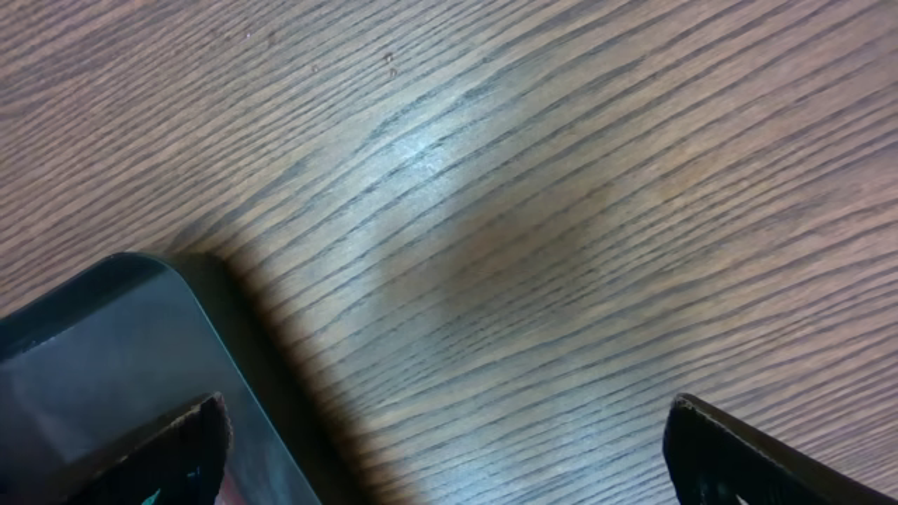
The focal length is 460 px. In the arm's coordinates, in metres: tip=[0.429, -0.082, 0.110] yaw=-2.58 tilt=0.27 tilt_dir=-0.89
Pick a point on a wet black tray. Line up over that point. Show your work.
Wet black tray: at (142, 337)
Spot straight below the gripper: (454, 287)
Offset right in the image ≈ -0.149 m
Offset up in the image ≈ -0.027 m
Image right, in the arm's axes = (cos(yaw), sin(yaw)) = (cos(-2.58), sin(-2.58)) = (-0.846, -0.533)
Image up, in the arm's axes = (-sin(yaw), cos(yaw)) = (0.533, -0.846)
Move = offset right × image right + offset up × image up = -0.149 × (-0.846, -0.533) + (-0.027) × (0.533, -0.846) = (0.112, 0.102) m
New position = tip + move = (0.429, -0.082) + (0.112, 0.102) = (0.541, 0.020) m
Length of the move = √(0.112² + 0.102²) = 0.151 m
Already lined up (within 0.02 m)? 0.151 ≥ 0.02, so no
